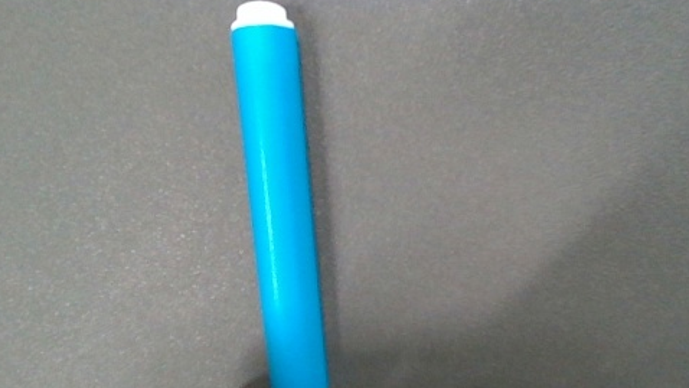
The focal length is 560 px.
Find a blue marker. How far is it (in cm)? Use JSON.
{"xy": [267, 65], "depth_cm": 13.0}
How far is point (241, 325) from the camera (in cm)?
15.3
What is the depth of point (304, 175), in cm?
13.8
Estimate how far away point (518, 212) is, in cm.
14.5
